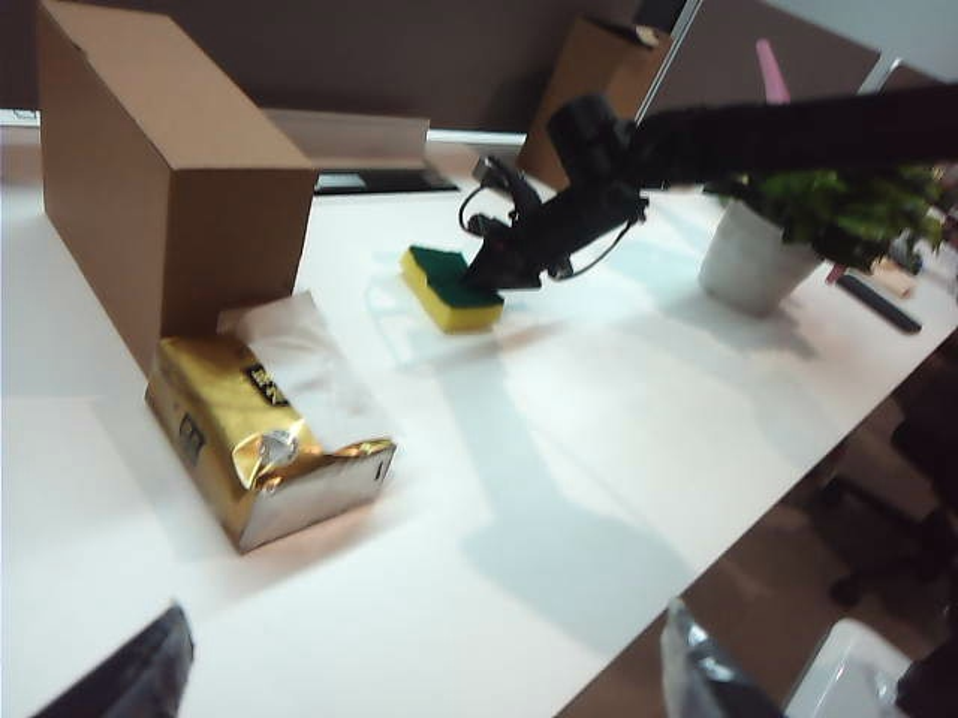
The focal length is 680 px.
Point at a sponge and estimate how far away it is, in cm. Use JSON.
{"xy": [451, 292], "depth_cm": 66.3}
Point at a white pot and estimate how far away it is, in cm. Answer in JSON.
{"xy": [756, 255], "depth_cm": 91.4}
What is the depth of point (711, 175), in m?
0.522
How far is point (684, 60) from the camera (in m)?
1.340
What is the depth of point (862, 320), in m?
1.148
